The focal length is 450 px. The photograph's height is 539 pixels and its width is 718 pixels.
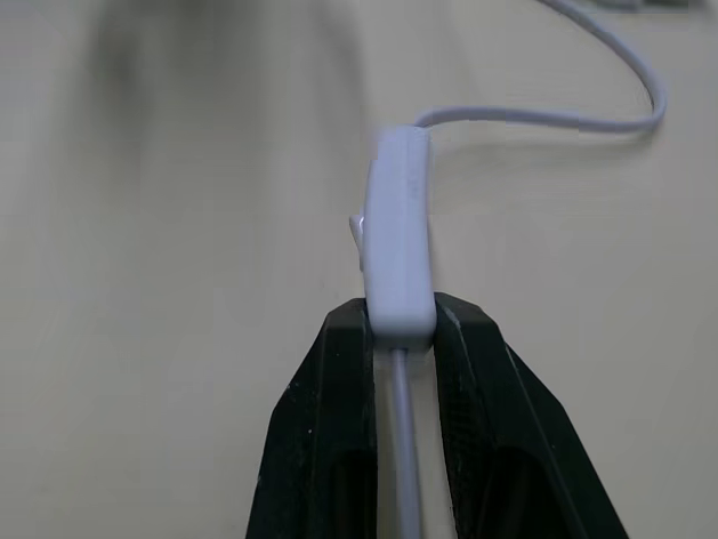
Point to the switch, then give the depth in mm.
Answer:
[401, 228], 95 mm

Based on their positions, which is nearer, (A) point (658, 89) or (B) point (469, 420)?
(B) point (469, 420)

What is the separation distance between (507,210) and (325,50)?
10.4 centimetres

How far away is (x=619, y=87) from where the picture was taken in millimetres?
189

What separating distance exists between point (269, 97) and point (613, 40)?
162 millimetres

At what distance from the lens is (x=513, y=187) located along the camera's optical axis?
0.153 metres

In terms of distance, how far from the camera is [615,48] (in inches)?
8.07

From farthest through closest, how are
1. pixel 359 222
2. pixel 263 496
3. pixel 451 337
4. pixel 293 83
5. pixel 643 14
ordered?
pixel 643 14 → pixel 293 83 → pixel 359 222 → pixel 451 337 → pixel 263 496

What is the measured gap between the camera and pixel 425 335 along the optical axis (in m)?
0.083

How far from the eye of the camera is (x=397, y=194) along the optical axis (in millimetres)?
100

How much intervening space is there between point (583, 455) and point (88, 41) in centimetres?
21.7

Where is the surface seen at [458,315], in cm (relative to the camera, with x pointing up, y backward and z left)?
(-0.8, -8.0, -1.8)

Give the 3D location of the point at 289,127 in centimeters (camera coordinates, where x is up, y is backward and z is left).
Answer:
(5.2, -16.5, 2.6)

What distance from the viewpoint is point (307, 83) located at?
177 millimetres

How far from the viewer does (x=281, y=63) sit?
182 mm

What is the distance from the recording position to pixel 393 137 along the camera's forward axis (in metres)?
0.110

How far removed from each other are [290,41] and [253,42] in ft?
0.050
